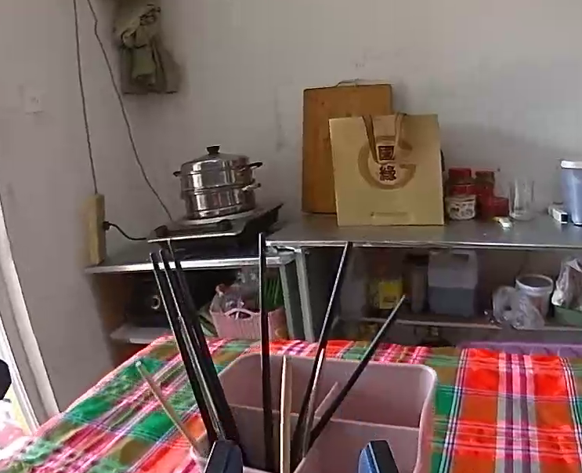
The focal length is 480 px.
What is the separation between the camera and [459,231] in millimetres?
1254

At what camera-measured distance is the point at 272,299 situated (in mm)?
1381

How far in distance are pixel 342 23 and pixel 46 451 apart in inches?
61.09

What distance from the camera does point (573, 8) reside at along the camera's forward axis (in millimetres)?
1269

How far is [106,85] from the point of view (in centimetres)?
160.5

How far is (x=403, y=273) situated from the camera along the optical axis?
5.070 ft

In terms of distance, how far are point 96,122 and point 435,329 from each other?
1365 mm

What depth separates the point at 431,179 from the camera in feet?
4.348

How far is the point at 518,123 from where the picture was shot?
1.428m

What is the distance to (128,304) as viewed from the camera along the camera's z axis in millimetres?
1695

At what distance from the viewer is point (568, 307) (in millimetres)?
1328

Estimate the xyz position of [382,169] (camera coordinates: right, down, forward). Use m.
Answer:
(0.257, -0.196, 1.353)

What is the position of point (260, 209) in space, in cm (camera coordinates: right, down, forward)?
(-9.8, -8.7, 156.0)

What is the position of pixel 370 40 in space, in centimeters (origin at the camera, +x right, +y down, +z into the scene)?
(26.2, -68.3, 155.2)

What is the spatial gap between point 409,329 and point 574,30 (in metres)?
1.187

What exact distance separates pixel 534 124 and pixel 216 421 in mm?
1476

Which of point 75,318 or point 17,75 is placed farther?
point 75,318

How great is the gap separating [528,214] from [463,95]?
440 millimetres

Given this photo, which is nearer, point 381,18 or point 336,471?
point 336,471

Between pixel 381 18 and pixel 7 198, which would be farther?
pixel 381 18

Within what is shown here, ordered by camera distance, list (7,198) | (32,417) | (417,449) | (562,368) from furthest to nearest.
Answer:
(32,417), (7,198), (562,368), (417,449)

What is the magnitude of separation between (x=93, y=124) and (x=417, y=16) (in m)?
1.144

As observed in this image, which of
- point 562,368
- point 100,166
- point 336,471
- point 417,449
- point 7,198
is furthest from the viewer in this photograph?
point 100,166
